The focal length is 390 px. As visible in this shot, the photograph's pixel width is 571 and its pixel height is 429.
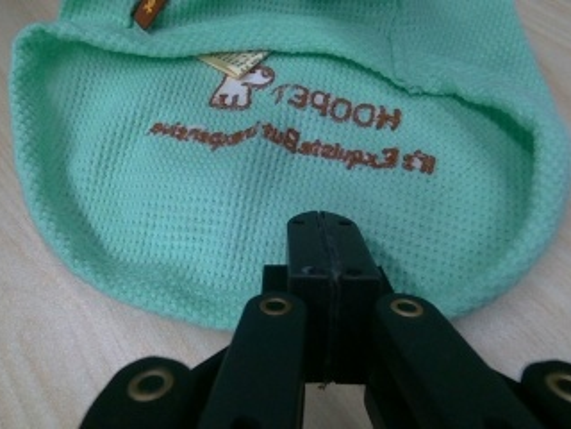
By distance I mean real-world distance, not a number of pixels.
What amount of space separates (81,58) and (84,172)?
0.051 metres

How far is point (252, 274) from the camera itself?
0.093 m

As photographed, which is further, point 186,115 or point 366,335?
point 186,115

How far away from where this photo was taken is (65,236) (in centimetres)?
9.9

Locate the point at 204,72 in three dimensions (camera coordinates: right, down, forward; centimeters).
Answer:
(-2.7, -4.8, 13.1)

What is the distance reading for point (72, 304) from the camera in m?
0.117

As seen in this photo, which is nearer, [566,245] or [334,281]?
[334,281]

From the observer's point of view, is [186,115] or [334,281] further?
[186,115]

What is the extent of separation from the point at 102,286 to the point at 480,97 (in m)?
0.113

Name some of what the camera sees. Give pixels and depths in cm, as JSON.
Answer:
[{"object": "green garment", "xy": [286, 161], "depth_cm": 10.5}]

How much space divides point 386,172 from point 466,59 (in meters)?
0.051

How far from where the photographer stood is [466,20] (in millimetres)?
133

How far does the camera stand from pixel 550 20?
14.2cm

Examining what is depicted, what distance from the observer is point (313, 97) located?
11.8 centimetres

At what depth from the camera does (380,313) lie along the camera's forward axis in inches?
2.61

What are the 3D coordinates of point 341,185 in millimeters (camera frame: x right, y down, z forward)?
(14, -8, 100)

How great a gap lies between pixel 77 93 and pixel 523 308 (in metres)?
0.154

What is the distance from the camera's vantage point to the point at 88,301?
117 mm
